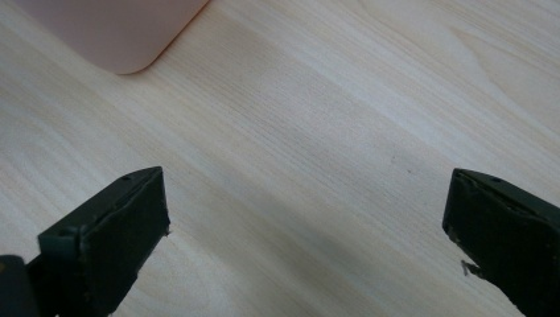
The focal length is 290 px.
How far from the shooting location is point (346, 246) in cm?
13.6

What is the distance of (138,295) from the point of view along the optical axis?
132 mm

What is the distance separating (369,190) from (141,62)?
0.139m

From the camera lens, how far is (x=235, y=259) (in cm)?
13.5

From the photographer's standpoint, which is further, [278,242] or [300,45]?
[300,45]

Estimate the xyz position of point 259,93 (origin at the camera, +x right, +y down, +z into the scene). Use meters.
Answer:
(-0.011, -0.035, 0.154)

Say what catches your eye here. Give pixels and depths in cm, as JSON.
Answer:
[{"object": "pink box", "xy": [124, 32], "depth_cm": 15.2}]

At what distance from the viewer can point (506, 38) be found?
0.527ft

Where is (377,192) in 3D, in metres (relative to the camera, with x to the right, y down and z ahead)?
(0.048, 0.017, 0.142)

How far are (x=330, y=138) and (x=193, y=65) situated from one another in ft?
0.280

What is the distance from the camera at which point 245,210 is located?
14.0 cm

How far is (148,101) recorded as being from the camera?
0.154 metres

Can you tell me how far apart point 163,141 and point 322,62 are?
0.096 meters

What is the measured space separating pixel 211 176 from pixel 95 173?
6.0cm

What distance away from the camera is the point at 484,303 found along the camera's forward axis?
5.12 inches

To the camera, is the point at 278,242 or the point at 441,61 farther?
the point at 441,61

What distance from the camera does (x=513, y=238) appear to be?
2.61 inches
